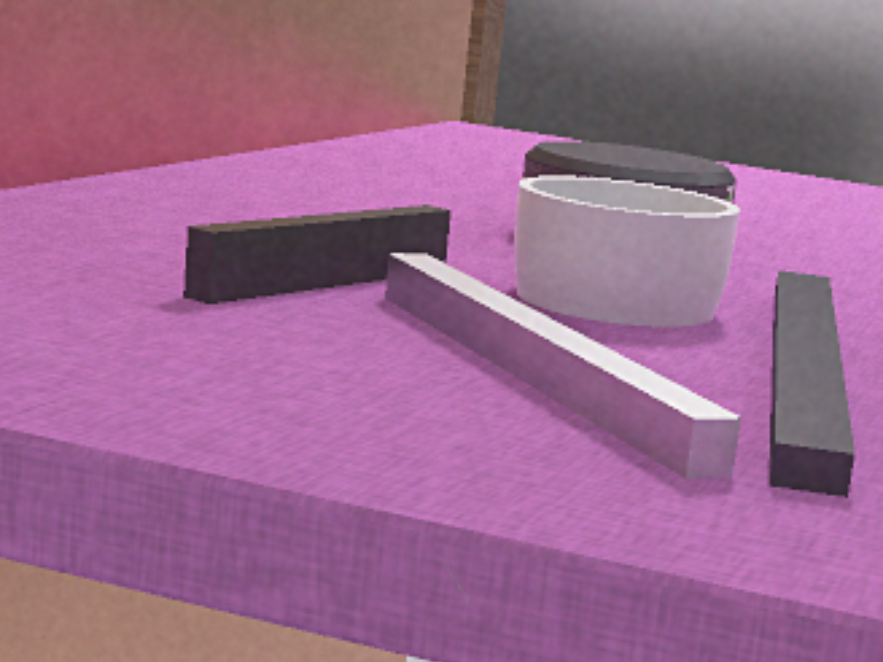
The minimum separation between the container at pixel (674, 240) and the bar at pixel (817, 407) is 2 centimetres.
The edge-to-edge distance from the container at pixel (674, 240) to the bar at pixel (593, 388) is 3 centimetres.
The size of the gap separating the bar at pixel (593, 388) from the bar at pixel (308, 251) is 2 centimetres.
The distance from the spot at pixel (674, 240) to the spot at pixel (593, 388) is 13 centimetres.
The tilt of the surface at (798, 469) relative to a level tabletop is 90°.
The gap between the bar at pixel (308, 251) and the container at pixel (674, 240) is 3 centimetres.
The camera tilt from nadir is 78°.
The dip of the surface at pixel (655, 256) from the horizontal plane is 87°.
